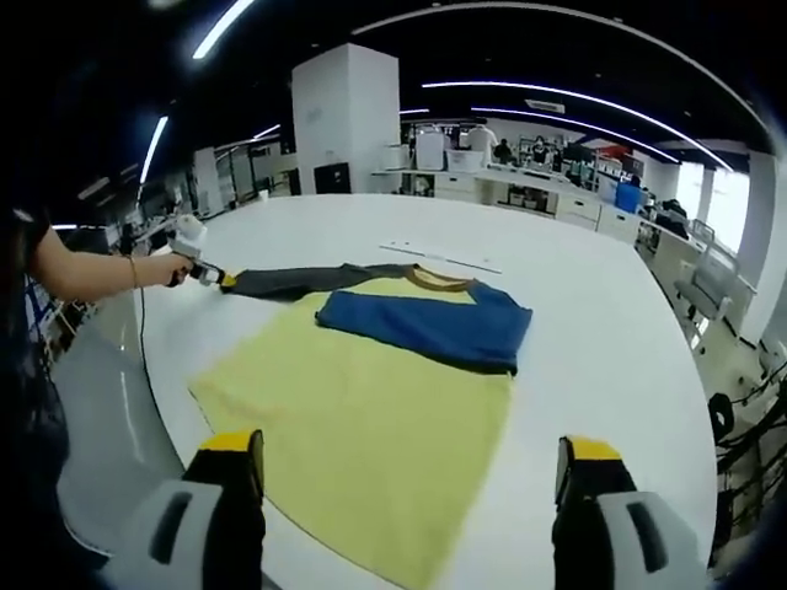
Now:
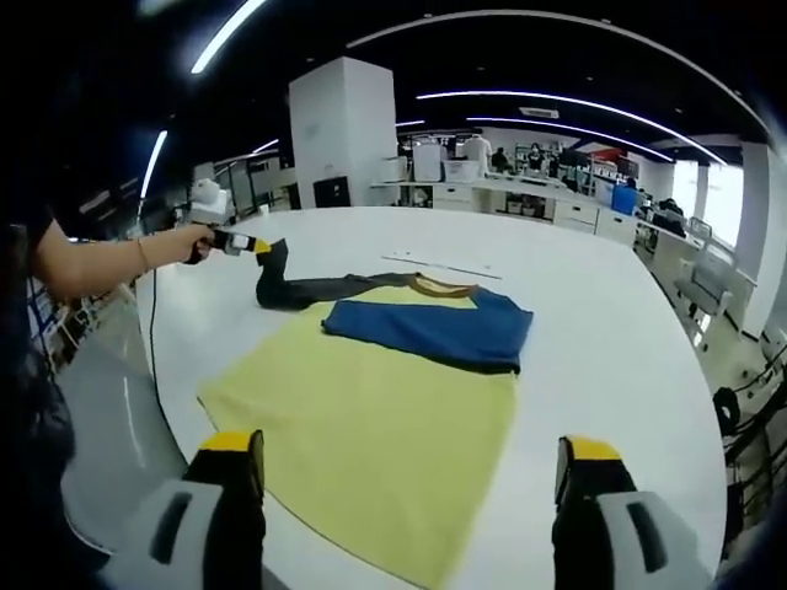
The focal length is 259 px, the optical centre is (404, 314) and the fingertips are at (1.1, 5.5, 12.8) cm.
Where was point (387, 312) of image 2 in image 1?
[383, 305]
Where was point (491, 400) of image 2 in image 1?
[486, 400]
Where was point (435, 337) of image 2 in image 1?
[431, 333]
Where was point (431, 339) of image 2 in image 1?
[427, 335]
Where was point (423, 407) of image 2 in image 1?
[417, 406]
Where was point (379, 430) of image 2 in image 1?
[373, 429]
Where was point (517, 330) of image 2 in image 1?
[514, 327]
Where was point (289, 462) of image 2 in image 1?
[282, 459]
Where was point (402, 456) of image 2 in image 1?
[396, 456]
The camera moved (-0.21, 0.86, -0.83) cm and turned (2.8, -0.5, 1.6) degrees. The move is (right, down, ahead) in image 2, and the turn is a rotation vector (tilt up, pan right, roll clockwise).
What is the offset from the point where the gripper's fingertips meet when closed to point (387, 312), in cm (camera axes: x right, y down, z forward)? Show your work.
Match in image 1: (383, 305)
Lens distortion: small
Corrected for the turn = (383, 305) rotated by (-2.8, 0.5, -1.6) degrees = (385, 318)
Disparity in y = 318 - 312 = 6 px, too small to triangulate
Depth by eye ≈ 38.1 cm
Right of the camera = (x - centre x) · depth / focal length = (387 - 404) · 38.1 / 259 = -2.5 cm
Down from the camera = (y - centre y) · depth / focal length = (312 - 314) · 38.1 / 259 = -0.3 cm
Offset = (right, down, depth) - fingertips = (-2.5, -0.3, 38.1) - (1.1, 5.5, 12.8) = (-3.6, -5.8, 25.3) cm
Is that point where the fingertips would close? no
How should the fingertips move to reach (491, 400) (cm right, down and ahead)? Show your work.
Match in image 1: (486, 400)
Lens distortion: small
Corrected for the turn = (486, 400) rotated by (-2.8, 0.5, -1.6) degrees = (493, 412)
Disparity in y = 412 - 400 = 12 px
Pixels from centre = 412 - 314 = 98 px
Depth = (focal length · move down - pixels from centre · move ahead) / disparity = (259 · 0.86 - 98 · (-0.83)) / 12 = (222.74 - (-81.34)) / 12 = 304.08 / 12 = 25.3 cm
Right of the camera ≈ 9.1 cm
Down from the camera ≈ 9.0 cm
Offset = (right, down, depth) - fingertips = (9.1, 9.0, 25.3) - (1.1, 5.5, 12.8) = (8.0, 3.5, 12.5) cm
Is that point where the fingertips would close? no
